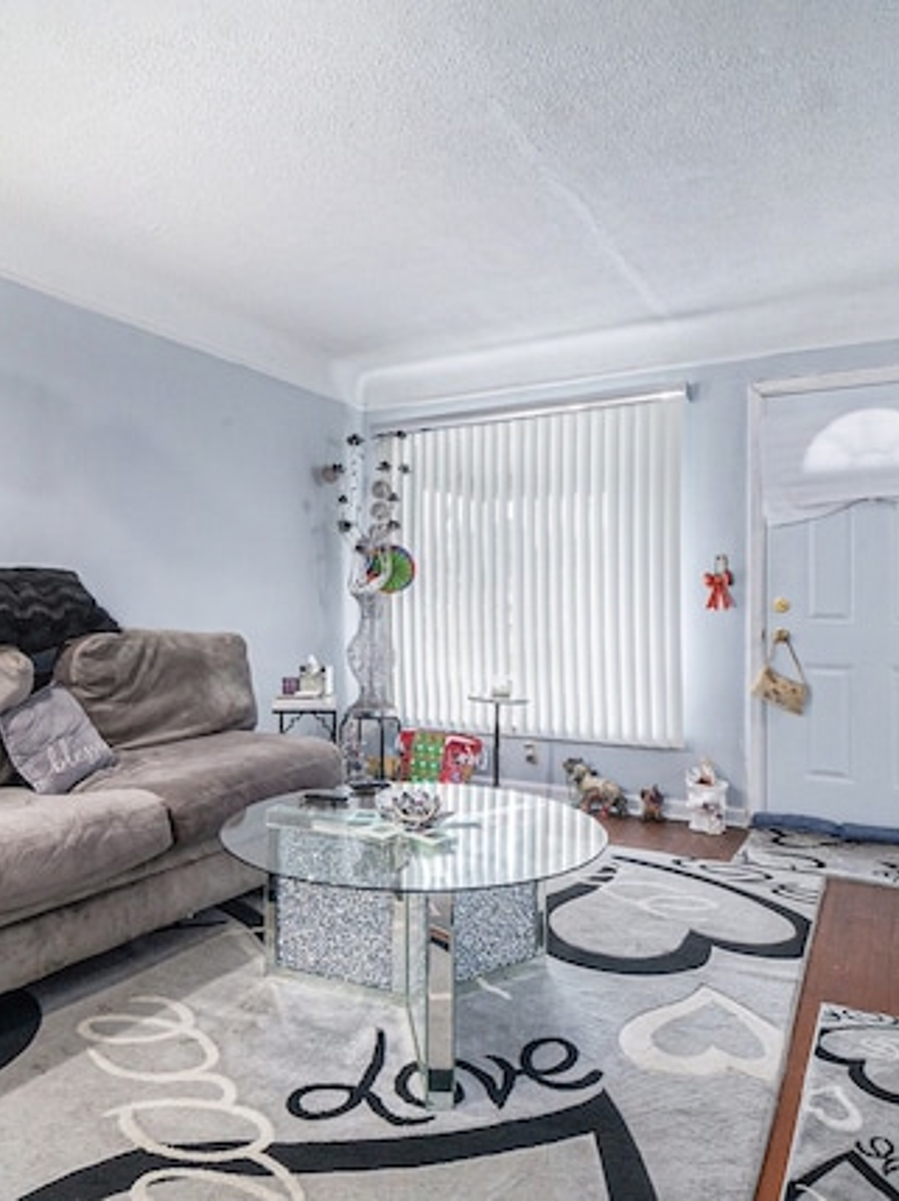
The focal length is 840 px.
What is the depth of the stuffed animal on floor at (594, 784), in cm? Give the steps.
Opposite edges: (562, 766), (625, 811)
Physical size ~ 41.5 cm
Size in pixels = sqrt((625 - 562)**2 + (811 - 766)**2) = 77 px
Distance = focal length * physical size / size in pixels = 840 * 41.5 / 77 = 452.7 cm
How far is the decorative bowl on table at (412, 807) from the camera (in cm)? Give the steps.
Opposite edges: (377, 809), (448, 813)
Physical size ~ 21.5 cm
Size in pixels = sqrt((448 - 377)**2 + (813 - 809)**2) = 71 px
Distance = focal length * physical size / size in pixels = 840 * 21.5 / 71 = 254.4 cm
